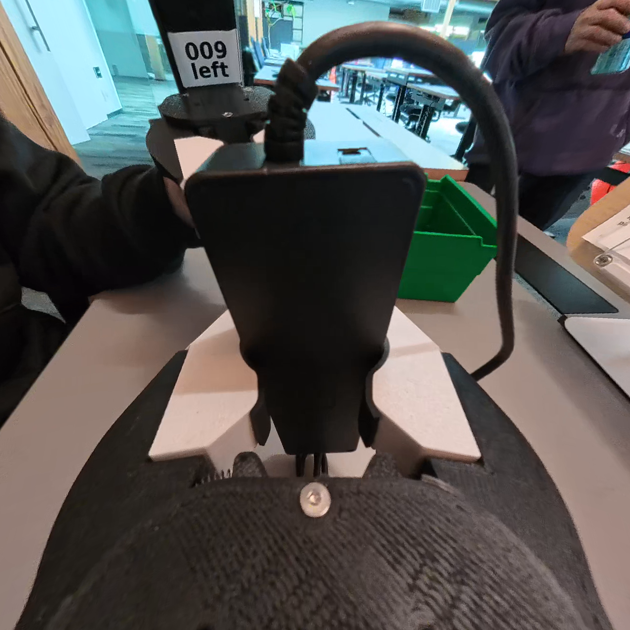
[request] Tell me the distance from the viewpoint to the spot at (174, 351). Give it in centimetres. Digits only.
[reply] 26.8
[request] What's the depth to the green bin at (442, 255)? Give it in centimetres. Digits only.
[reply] 29.8
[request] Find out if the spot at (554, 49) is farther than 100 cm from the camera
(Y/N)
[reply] N.
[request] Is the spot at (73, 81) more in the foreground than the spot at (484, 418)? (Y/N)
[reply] N.
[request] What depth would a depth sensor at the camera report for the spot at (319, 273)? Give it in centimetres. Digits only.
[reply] 6.6
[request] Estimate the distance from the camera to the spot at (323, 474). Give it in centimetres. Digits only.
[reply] 18.3
